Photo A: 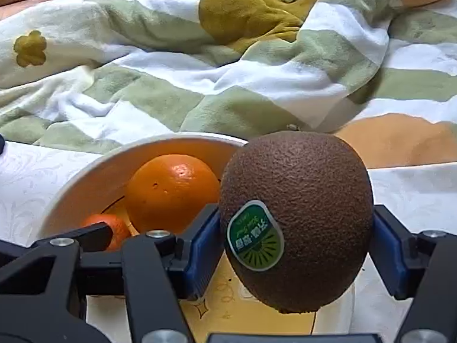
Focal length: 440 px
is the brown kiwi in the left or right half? right
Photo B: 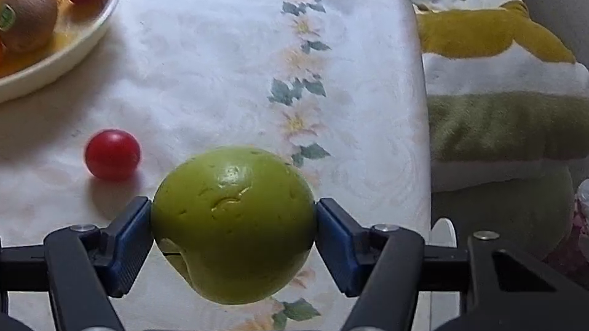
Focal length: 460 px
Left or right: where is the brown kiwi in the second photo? left
